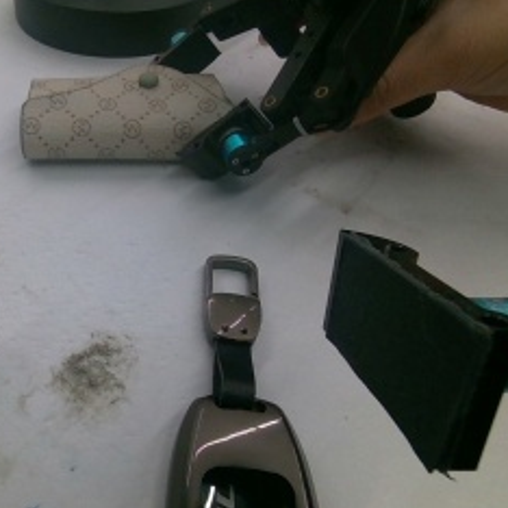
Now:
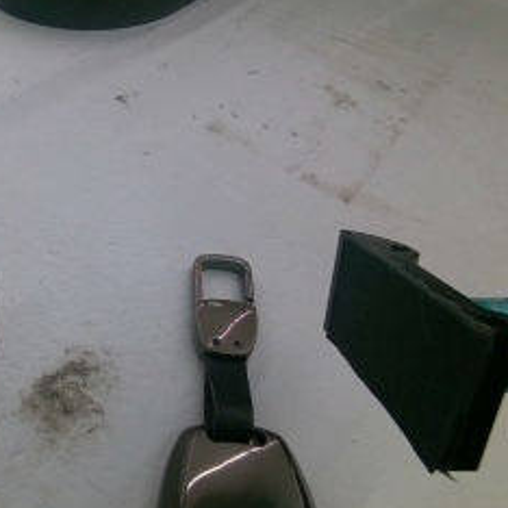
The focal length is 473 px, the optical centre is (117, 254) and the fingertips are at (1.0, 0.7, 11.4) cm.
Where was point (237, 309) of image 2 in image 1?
[244, 302]
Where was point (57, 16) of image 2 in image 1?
[83, 44]
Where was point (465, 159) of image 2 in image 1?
[459, 177]
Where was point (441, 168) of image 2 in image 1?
[436, 184]
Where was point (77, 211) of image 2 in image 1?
[101, 216]
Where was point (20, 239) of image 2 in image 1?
[52, 240]
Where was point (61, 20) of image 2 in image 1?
[87, 48]
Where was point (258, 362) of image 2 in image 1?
[262, 348]
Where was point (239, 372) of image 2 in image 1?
[245, 354]
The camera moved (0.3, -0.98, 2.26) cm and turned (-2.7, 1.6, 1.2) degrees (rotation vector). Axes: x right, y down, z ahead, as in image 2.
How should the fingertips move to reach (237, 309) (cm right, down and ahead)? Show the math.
Same point in image 1: (244, 302)
Lens distortion: small
With the camera's turn undone = (244, 302) rotated by (2.7, -1.6, -1.2) degrees = (230, 277)
Shift in y = 277 − 309 = -32 px
Pixels from centre = 277 − 254 = 23 px
Depth = (focal length × move down − pixels from centre × move ahead) / shift = (473 × (-0.98) − 23 × 2.26) / (-32) = (-463.54 − 51.98) / (-32) = -515.52 / (-32) = 16.1 cm
Right of the camera = (x − centre x) × depth / focal length = (237 − 117) × 16.1 / 473 = 4.1 cm
Down from the camera = (y − centre y) × depth / focal length = (309 − 254) × 16.1 / 473 = 1.9 cm
From the fingertips = (right, down, depth) − fingertips = (4.1, 1.9, 16.1) − (1.0, 0.7, 11.4) = (3.1, 1.2, 4.7) cm
Between the fingers? no
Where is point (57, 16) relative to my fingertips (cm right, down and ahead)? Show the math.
Same point in image 1: (83, 44)
Lens distortion: small
With the camera's turn undone = (83, 44) rotated by (2.7, -1.6, -1.2) degrees = (64, 17)
Shift in x = 64 − 57 = 7 px, too small to triangulate
Depth ≈ 28.1 cm
Right of the camera ≈ -3.6 cm
Down from the camera ≈ -14.3 cm
From the fingertips = (right, down, depth) − fingertips = (-3.6, -14.3, 28.1) − (1.0, 0.7, 11.4) = (-4.6, -15.0, 16.7) cm
Between the fingers? no
